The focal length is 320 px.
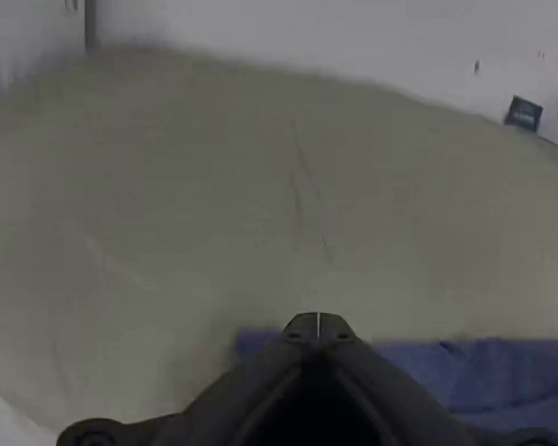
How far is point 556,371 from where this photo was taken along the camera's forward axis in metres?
0.25

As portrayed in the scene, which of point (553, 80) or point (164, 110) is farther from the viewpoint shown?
point (553, 80)

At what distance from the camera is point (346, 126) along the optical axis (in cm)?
68.4

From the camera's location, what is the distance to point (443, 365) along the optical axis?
10.83 inches

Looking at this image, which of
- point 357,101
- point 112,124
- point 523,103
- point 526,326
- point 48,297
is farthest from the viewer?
point 523,103

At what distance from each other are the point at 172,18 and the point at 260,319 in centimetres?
121.6

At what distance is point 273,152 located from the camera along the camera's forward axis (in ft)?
1.77

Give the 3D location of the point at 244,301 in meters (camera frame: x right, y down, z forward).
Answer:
(-0.036, 0.079, 0.320)

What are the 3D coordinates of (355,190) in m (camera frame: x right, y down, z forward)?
(0.119, -0.050, 0.491)

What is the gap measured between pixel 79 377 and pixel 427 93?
50.90 inches

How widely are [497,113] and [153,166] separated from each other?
1294mm

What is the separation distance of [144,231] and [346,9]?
1.02 m

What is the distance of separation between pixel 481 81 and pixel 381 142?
2.483 ft

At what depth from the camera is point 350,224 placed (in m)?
0.43

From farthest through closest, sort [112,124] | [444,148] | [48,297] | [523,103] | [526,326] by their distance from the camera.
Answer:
[523,103]
[444,148]
[112,124]
[526,326]
[48,297]

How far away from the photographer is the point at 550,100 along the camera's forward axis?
96.4 cm

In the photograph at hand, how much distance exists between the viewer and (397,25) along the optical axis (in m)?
0.94

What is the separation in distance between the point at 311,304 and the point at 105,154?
0.39 metres

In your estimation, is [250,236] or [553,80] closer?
[250,236]

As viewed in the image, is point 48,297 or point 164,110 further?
point 164,110

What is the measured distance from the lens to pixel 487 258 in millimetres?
415

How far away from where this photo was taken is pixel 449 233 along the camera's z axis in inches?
17.55

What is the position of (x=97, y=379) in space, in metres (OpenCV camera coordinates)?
(-0.158, 0.138, 0.234)
